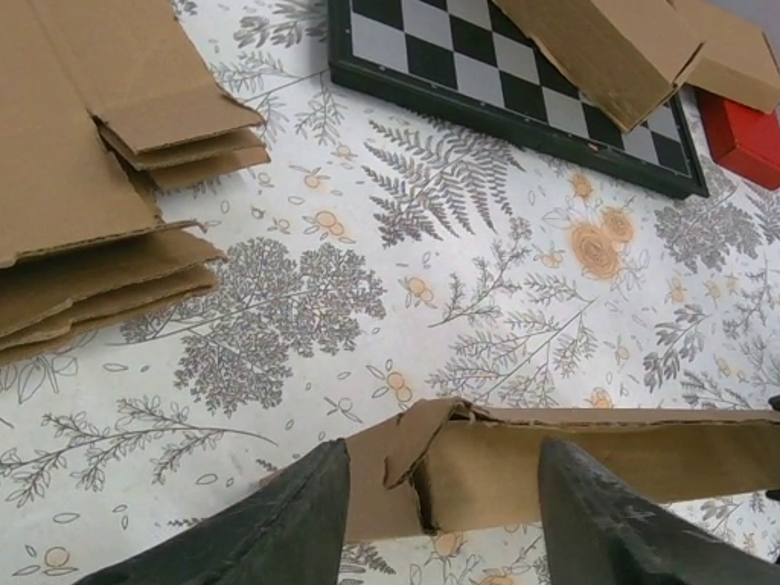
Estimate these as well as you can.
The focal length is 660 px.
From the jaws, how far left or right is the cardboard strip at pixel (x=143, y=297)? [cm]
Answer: With respect to the gripper tips, the lateral displacement of the cardboard strip at pixel (x=143, y=297) is 11.2 cm left.
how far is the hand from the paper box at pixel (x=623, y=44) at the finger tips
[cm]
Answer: Straight-line range from the fingertips to the paper box at pixel (x=623, y=44): 40.7 cm.
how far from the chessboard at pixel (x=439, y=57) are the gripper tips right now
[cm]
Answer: From the fingertips, the distance to the chessboard comes to 34.8 cm.
